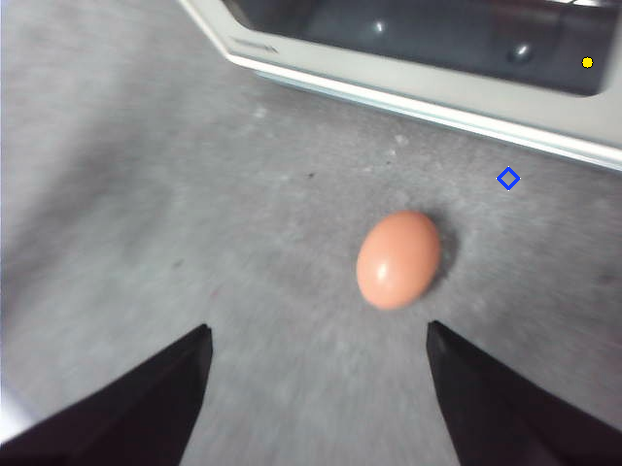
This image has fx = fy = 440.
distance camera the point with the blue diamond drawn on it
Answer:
0.269 m
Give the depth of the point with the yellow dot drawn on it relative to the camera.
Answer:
0.183 m
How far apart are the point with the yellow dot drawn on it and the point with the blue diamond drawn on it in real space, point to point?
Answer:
0.094 m
